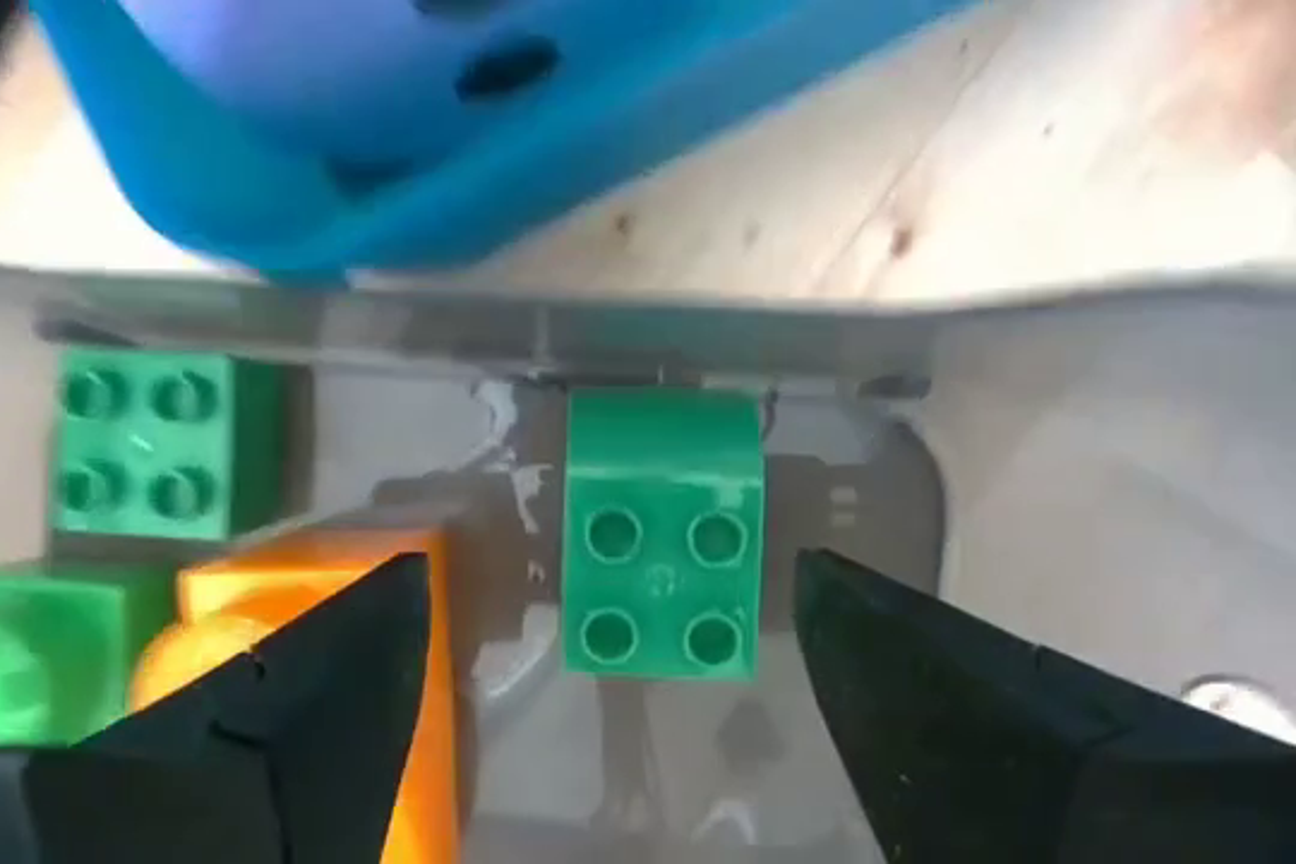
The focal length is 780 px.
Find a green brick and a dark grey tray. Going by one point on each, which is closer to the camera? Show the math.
Green brick: pixel (661, 565), depth ~ 12.1 cm
Dark grey tray: pixel (853, 510), depth ~ 14.1 cm
Compare the depths: 12.1 < 14.1
Closer to the camera: green brick
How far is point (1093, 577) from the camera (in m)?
0.137
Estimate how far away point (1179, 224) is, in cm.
13.3
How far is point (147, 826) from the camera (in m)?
0.044
